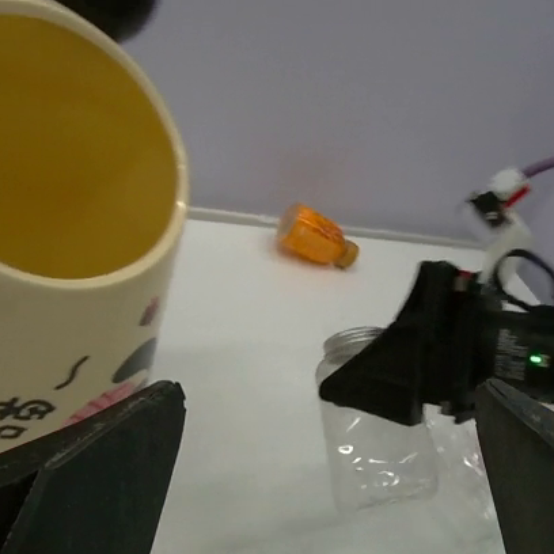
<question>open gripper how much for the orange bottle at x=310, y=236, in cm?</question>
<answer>6.2 cm</answer>
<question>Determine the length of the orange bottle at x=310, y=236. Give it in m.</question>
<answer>Estimated 0.118 m.</answer>
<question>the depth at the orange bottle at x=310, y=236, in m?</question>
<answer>Roughly 0.744 m.</answer>
